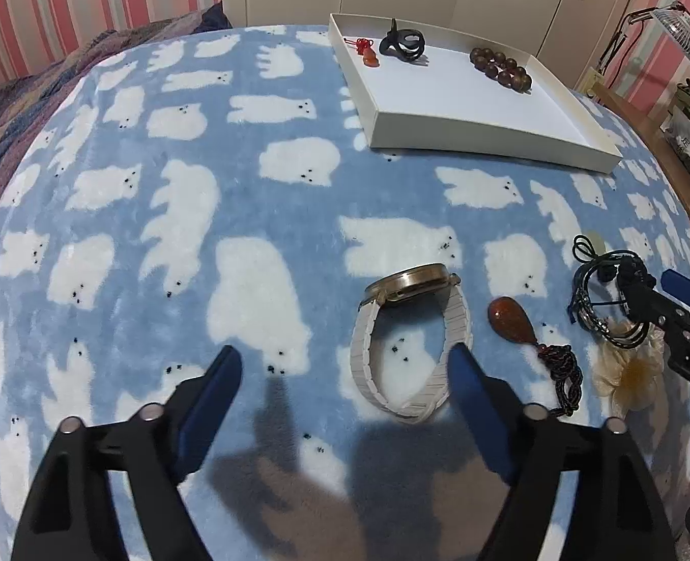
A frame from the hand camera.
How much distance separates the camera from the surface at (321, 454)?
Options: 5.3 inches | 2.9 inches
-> 5.3 inches
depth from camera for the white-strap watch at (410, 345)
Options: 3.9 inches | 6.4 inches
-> 6.4 inches
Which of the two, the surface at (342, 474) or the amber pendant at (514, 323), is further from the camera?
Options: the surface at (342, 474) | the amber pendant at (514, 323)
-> the amber pendant at (514, 323)
